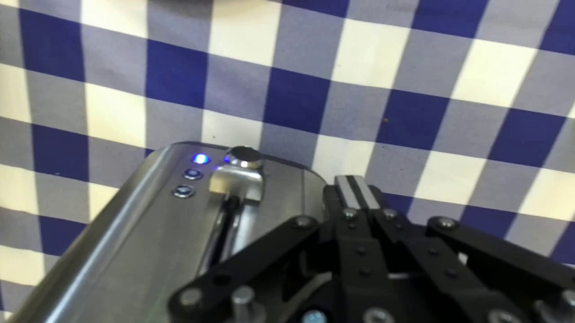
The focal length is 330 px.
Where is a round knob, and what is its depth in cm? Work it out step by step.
Pixel: (245, 155)
Endpoints: (226, 152), (263, 161)
Span in pixels = sqrt((263 - 226)^2 + (161 - 152)^2) = 38 px
True span ≈ 2.5 cm
Distance = focal length * true span / span in pixels = 330 * 2.5 / 38 = 21.7 cm
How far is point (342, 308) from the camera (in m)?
0.082
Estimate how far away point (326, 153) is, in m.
0.256
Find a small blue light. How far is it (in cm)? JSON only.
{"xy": [200, 159], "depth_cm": 22.2}
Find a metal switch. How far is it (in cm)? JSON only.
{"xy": [238, 181], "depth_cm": 19.5}
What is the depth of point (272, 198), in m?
0.200
